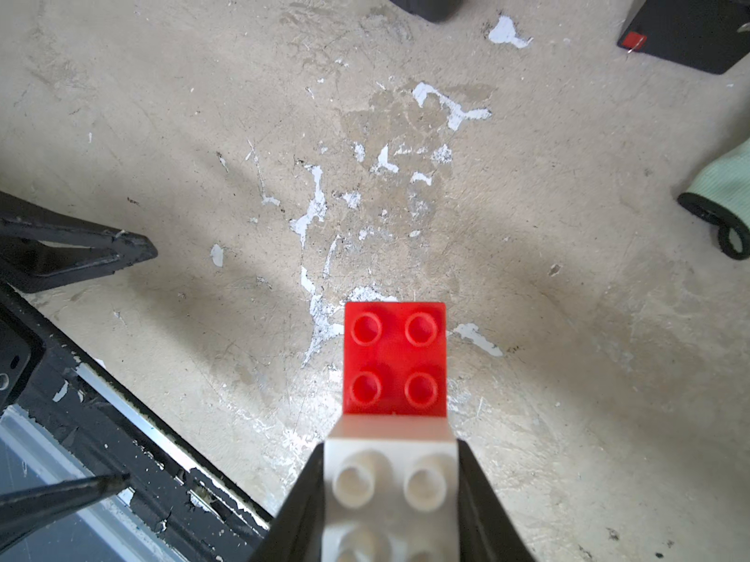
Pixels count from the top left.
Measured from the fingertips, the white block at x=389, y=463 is 1.0 in away.
